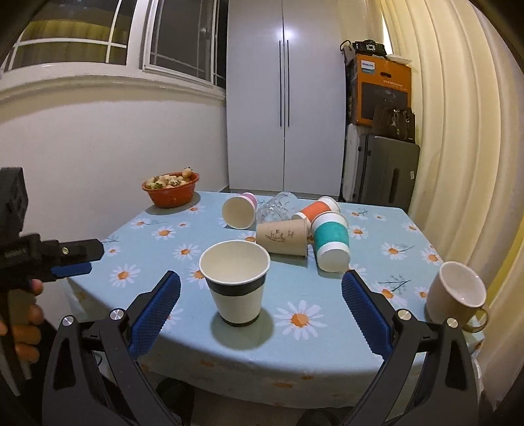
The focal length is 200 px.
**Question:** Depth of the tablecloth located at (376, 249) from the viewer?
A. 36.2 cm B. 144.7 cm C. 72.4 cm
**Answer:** A.

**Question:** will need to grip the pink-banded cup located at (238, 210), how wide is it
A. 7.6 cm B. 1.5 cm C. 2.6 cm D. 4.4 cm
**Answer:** A.

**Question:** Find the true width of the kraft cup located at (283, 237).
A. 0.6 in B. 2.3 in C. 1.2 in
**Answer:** B.

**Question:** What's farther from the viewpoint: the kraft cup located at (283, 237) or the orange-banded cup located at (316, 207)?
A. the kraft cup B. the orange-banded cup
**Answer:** B.

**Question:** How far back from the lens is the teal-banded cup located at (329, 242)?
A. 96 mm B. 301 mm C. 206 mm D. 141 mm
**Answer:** B.

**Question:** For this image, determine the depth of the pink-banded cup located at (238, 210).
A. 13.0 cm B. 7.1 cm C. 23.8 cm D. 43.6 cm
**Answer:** D.

